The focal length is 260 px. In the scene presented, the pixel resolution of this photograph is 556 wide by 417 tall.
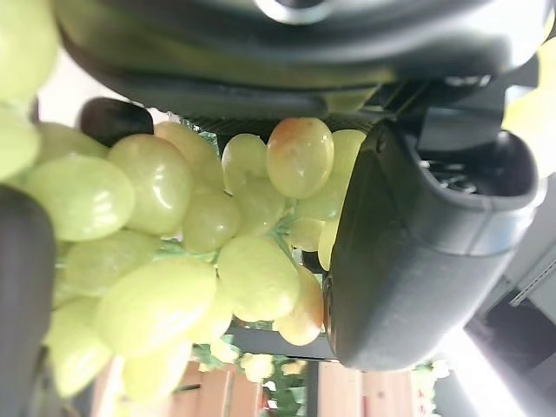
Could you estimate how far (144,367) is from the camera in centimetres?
8.3

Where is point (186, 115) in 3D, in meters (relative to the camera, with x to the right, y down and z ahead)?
(-0.027, -0.027, 0.068)

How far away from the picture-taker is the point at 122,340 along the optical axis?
7.6 centimetres

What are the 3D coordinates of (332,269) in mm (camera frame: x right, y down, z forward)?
(13, 17, 86)

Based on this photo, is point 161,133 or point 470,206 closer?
point 470,206

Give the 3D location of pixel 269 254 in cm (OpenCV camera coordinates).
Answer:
(-0.8, 1.2, 8.7)

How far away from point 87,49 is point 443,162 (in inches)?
3.03

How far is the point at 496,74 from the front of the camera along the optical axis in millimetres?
50

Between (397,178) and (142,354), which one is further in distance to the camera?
(142,354)

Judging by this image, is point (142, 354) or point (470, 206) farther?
point (142, 354)

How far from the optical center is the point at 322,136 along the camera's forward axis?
78mm

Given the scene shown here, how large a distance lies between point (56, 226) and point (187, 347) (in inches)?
2.06

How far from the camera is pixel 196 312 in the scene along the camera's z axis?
7.9 centimetres

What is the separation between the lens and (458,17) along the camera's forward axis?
41 millimetres

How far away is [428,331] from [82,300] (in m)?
0.10

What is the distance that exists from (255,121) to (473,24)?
5.8 cm

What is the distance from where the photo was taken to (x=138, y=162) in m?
0.08

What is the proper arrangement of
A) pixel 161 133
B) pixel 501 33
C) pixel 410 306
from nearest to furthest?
pixel 501 33
pixel 410 306
pixel 161 133

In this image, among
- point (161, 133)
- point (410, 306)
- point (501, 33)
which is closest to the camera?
point (501, 33)

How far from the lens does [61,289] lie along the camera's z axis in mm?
78

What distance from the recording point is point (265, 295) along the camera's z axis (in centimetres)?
8.2

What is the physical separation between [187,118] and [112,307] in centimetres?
6.0

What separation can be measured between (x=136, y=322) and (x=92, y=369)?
0.02m
